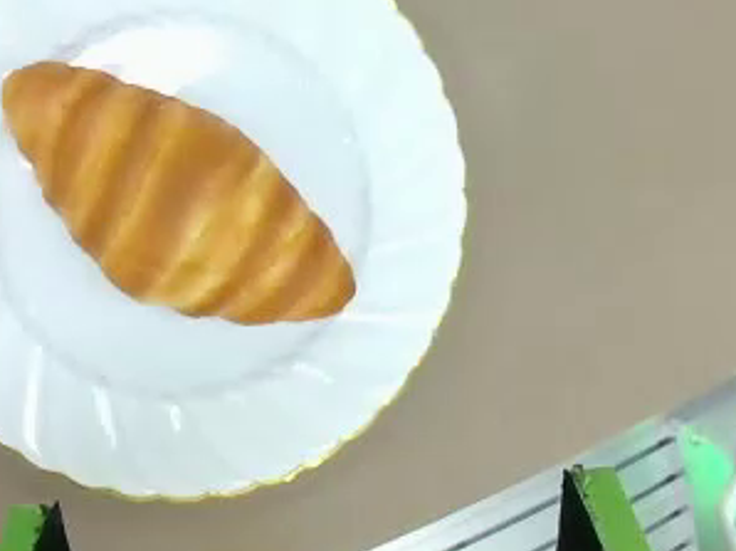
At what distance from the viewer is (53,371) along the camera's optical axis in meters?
0.325

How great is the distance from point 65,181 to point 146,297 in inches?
2.00

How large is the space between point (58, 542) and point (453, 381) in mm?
276

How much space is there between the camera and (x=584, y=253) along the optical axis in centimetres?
40.8

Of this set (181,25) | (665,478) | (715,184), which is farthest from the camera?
(665,478)

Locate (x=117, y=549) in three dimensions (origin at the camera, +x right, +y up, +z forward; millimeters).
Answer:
(-100, -114, 347)

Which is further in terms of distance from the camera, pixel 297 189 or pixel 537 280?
pixel 537 280

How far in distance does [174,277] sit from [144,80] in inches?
3.17

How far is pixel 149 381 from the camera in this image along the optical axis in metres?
0.339

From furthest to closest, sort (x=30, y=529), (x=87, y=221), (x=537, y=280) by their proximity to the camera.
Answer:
(x=537, y=280)
(x=87, y=221)
(x=30, y=529)

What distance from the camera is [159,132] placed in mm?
304

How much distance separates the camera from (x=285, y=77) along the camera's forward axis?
346mm

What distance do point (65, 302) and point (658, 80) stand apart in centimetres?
29.1

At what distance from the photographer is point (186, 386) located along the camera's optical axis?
1.129 feet

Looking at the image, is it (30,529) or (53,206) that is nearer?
(30,529)

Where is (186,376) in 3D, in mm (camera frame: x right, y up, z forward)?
(-70, -40, 344)

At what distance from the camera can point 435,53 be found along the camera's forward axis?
0.374m

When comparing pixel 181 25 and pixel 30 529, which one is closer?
pixel 30 529

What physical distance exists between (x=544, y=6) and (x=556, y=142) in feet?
0.203

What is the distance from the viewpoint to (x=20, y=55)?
308 mm

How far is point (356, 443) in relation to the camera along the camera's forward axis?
14.88 inches

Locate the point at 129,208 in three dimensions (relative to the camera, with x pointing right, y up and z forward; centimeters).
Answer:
(-8.2, 2.3, 30.0)

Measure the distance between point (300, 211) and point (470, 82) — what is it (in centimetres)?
10.6
